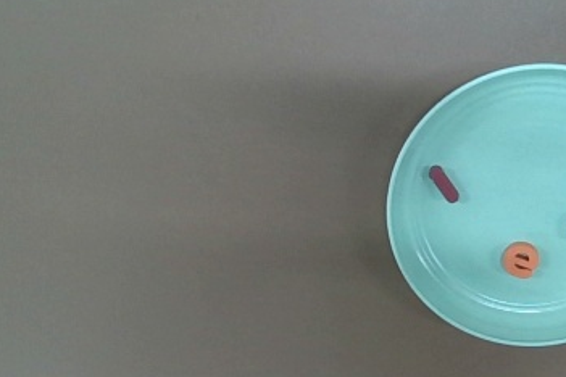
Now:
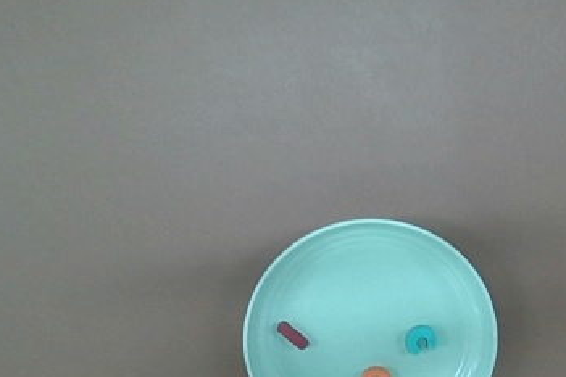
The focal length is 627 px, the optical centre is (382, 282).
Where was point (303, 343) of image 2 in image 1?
[454, 197]
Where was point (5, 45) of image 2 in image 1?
out of view
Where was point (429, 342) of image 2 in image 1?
out of view
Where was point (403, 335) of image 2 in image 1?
out of view
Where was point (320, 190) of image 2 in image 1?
[526, 18]
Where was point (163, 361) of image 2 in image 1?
[295, 177]
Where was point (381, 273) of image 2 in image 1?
out of view
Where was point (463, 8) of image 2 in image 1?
out of view
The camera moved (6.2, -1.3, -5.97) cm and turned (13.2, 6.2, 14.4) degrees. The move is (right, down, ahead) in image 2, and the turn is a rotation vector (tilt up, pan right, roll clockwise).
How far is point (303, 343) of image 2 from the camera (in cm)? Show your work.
Same point in image 1: (454, 197)
Lens distortion: small
Without the rotation = (454, 197) rotated by (-13.2, -6.2, -14.4) degrees = (381, 334)
Parallax in x = 381 - 303 = 78 px
Pixels from centre = 381 - 382 = -1 px
Depth = (focal length * move right - pixels from centre * move ahead) / parallax = (627 * 6.2 - (-1) * (-5.97)) / 78 = (3887.4 - 5.97) / 78 = 3881.43 / 78 = 49.8 cm
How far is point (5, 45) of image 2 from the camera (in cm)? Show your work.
Same point in image 1: out of view, so can't triangulate
Depth by eye: about 45.2 cm
